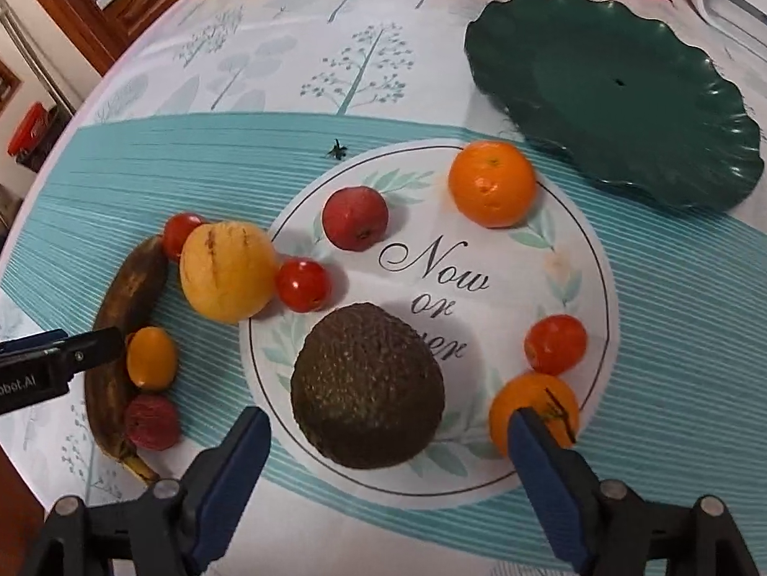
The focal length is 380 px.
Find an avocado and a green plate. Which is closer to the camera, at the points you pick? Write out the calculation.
Avocado: at (368, 393), depth ≈ 12.7 cm
Green plate: at (599, 82), depth ≈ 20.8 cm
Compare the depths: 12.7 < 20.8
Closer: avocado
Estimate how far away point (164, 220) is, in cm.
23.7
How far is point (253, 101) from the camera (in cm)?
25.9
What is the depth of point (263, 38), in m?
0.294
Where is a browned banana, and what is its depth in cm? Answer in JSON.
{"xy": [131, 298], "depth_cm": 19.1}
